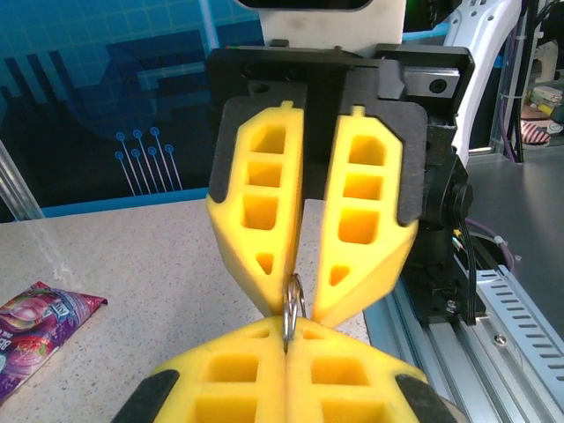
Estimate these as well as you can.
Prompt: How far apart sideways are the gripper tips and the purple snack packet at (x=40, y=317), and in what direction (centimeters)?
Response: left: 29.5 centimeters

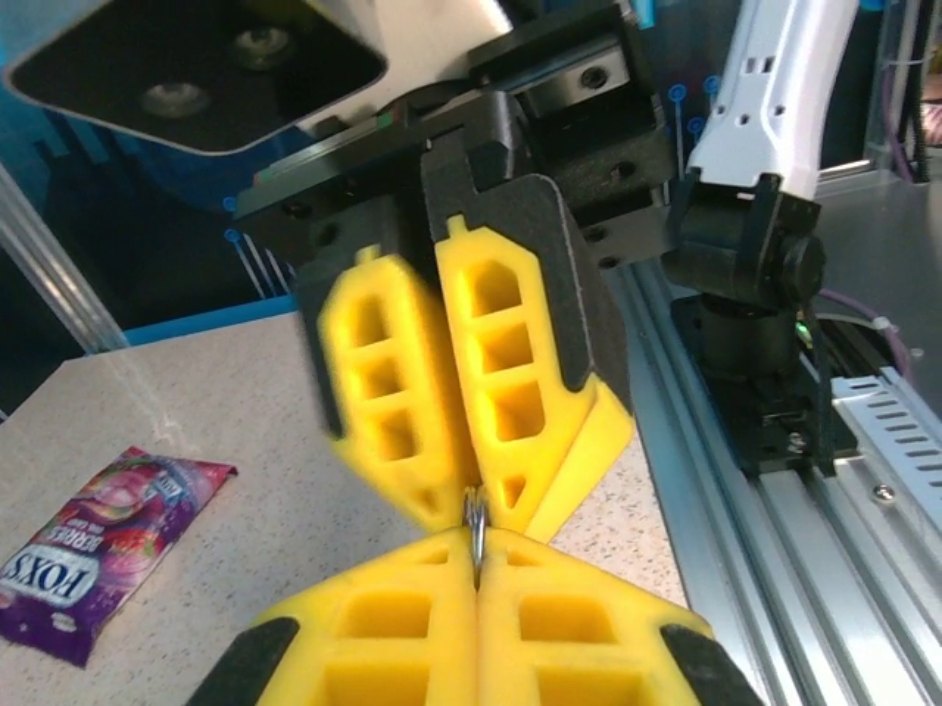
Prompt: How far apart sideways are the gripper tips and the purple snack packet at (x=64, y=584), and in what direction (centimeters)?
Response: left: 29.0 centimeters

